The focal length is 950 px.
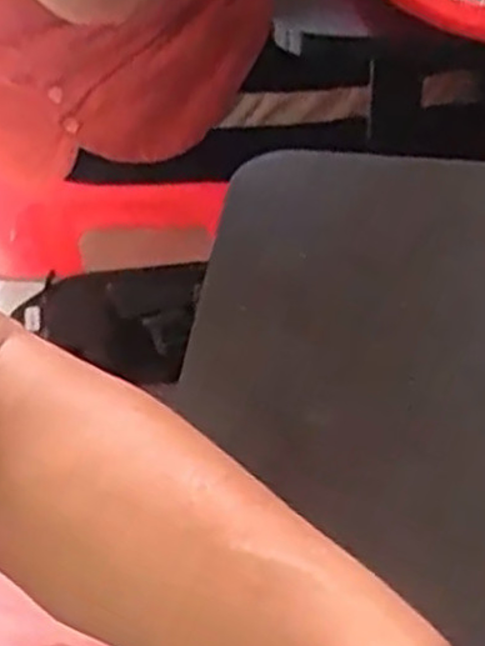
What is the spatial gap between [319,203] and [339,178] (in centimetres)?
2.2

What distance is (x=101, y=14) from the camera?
635mm

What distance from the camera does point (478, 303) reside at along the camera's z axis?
0.41m

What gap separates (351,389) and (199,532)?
138 mm

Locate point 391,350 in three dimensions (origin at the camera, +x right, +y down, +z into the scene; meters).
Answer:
(0.063, 0.012, 0.395)

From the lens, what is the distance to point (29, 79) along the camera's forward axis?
83.2cm

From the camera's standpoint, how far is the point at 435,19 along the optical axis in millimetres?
562

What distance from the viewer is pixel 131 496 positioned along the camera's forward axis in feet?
0.90

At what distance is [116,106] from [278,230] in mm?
452

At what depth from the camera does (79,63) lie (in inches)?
32.77

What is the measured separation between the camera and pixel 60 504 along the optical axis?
0.29 metres

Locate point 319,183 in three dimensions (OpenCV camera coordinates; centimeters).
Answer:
(3.8, -6.6, 46.3)

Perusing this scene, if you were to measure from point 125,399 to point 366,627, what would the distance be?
5.47 inches

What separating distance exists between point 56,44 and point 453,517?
1.943ft

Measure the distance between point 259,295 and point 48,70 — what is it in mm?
492

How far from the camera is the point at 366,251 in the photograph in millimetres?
432

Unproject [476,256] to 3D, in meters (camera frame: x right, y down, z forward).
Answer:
(0.105, -0.029, 0.423)

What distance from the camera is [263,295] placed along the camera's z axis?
410 mm
